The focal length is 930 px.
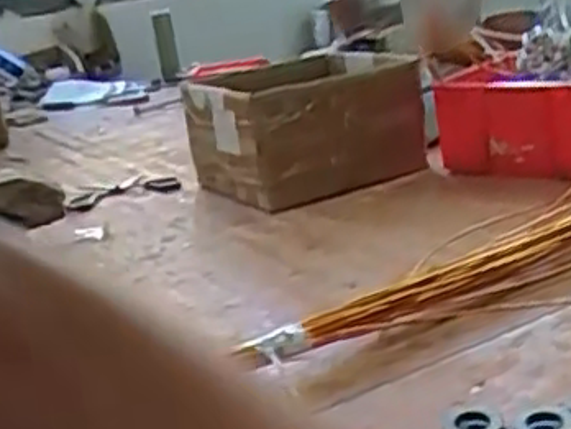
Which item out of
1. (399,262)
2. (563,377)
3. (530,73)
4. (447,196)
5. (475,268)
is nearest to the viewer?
(563,377)

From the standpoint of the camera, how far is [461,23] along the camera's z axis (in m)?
2.377

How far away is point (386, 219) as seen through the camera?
143.6 centimetres

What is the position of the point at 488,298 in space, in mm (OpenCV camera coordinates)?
(224, 92, 1016)

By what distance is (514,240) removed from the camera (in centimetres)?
110.2

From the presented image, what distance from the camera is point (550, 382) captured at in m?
0.825

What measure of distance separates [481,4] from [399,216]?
3.577 ft

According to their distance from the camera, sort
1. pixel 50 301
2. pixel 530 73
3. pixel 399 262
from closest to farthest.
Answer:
pixel 50 301 < pixel 399 262 < pixel 530 73

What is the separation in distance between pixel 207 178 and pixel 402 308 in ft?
2.713

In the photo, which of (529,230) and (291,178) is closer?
(529,230)

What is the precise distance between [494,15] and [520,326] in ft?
5.306

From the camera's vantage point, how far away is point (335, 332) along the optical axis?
0.945m

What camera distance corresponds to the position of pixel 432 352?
917 mm

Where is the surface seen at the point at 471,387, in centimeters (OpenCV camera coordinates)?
(16.7, 15.4, 81.8)

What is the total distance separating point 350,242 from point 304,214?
0.506 feet

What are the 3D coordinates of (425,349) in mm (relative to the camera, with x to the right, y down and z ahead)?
(141, 135, 925)

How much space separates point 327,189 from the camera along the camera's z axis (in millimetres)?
1628

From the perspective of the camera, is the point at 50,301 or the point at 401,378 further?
the point at 401,378

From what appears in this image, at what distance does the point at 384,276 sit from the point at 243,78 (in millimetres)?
670

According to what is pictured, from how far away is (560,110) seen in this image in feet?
4.853

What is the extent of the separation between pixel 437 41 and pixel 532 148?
987 mm

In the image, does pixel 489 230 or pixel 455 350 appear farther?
pixel 489 230

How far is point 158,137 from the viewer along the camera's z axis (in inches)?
98.01
